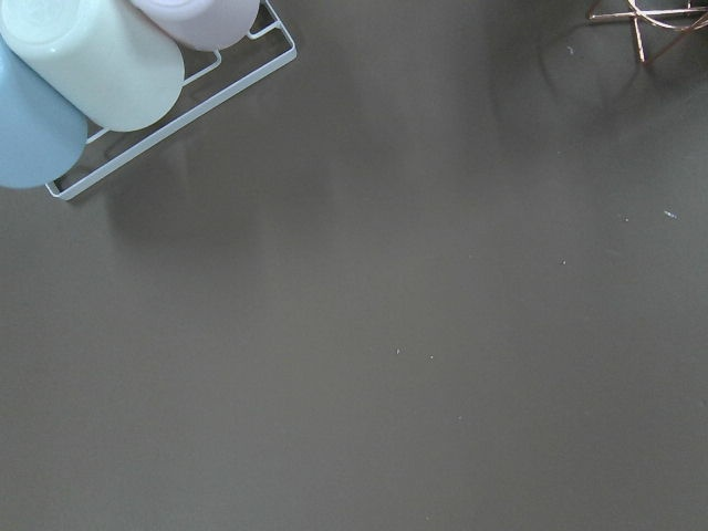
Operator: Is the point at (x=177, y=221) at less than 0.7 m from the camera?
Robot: Yes
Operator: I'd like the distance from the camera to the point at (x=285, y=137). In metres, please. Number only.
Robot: 0.419
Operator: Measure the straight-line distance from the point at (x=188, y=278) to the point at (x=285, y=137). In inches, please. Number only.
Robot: 5.4
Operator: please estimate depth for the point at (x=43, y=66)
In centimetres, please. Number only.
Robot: 27.1
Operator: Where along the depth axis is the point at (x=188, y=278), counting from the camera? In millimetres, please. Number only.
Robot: 411
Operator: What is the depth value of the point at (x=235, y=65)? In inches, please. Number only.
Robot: 16.7
